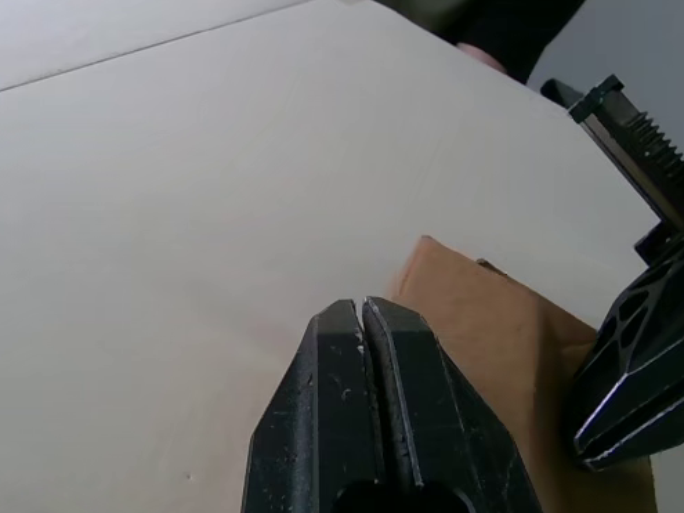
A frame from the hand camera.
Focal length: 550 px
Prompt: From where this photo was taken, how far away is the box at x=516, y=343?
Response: 122 mm

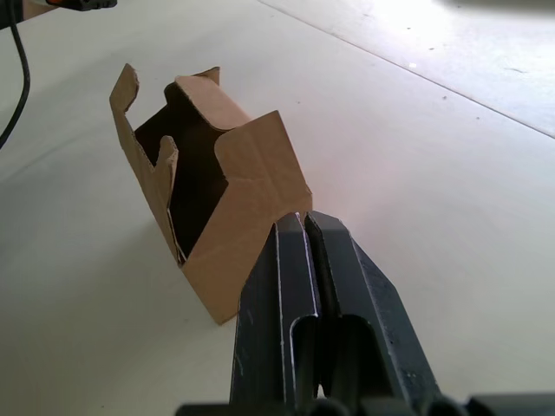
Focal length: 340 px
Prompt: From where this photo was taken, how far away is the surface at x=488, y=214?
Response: 193 mm

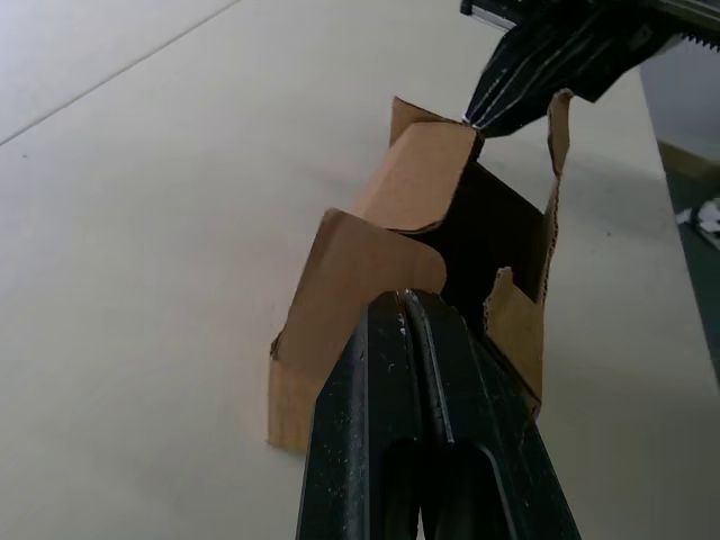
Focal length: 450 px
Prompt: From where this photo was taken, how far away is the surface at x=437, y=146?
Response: 132 mm

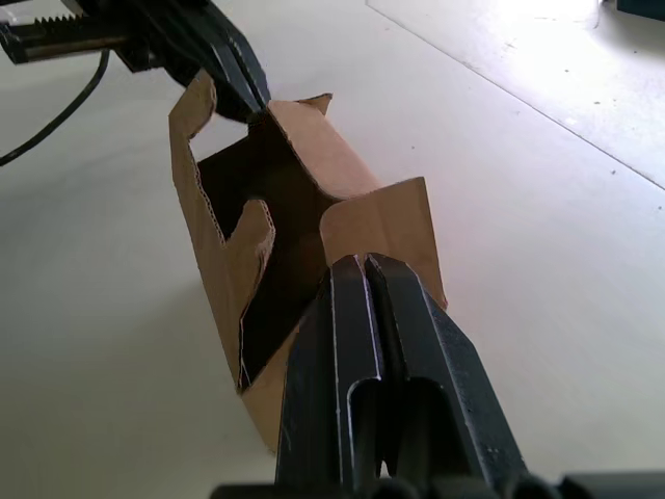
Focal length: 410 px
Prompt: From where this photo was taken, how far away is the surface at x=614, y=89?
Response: 290 mm

